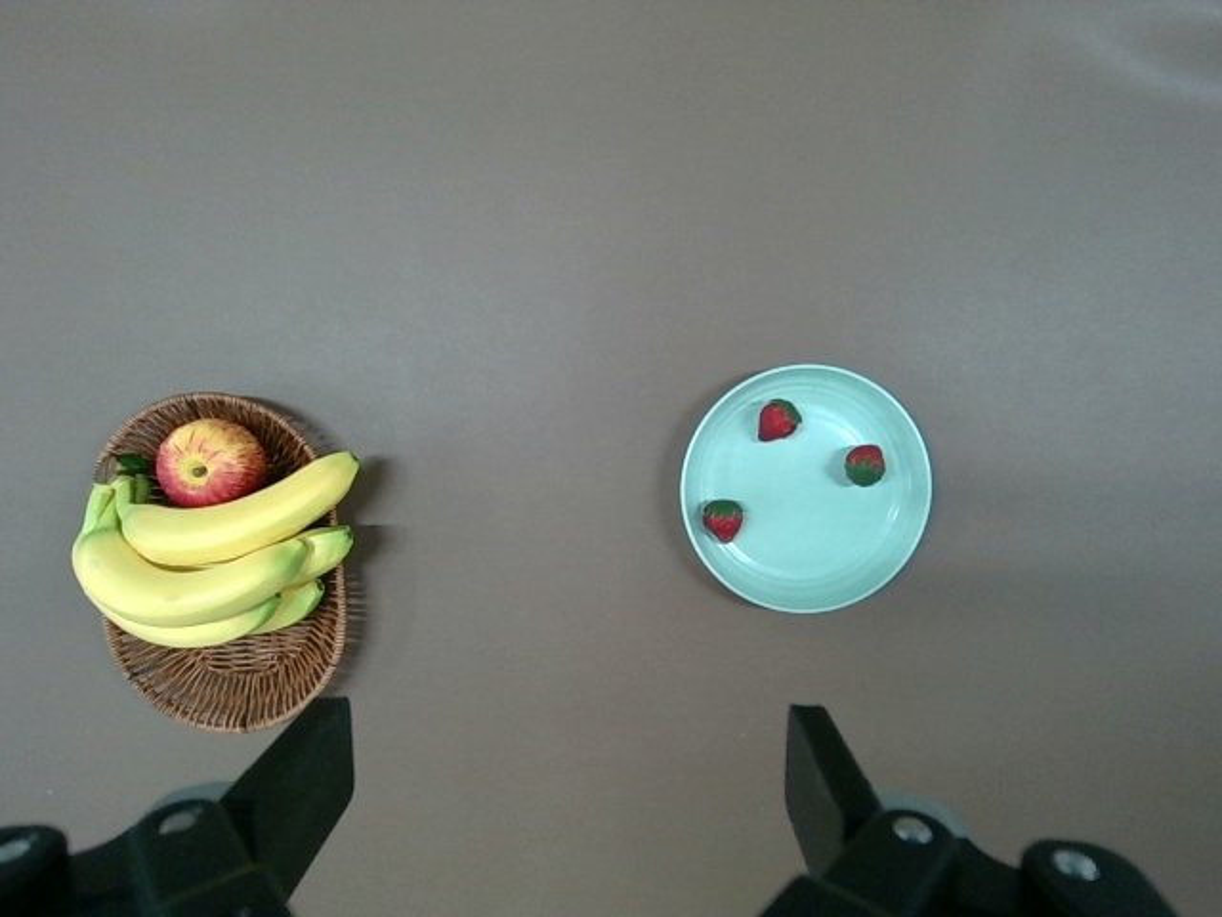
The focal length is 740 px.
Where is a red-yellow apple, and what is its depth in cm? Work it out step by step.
Pixel: (212, 459)
Endpoints: (197, 422), (224, 503)
Span in the image = sqrt((224 - 197)**2 + (503 - 422)**2) = 85 px
Real span ~ 6.5 cm
Depth = focal length * real span / span in the image = 740 * 6.5 / 85 = 56.6 cm
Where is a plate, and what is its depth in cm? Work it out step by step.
Pixel: (823, 543)
Endpoints: (680, 490), (932, 490)
Span in the image = 932 - 680 = 252 px
Real span ~ 20.0 cm
Depth = focal length * real span / span in the image = 740 * 20.0 / 252 = 58.7 cm
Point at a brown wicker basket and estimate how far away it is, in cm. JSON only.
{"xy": [220, 679], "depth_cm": 62.8}
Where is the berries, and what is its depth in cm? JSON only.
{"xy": [722, 518], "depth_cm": 58.6}
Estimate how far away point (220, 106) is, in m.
0.601
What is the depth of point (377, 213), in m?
0.604
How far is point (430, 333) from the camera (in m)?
0.611
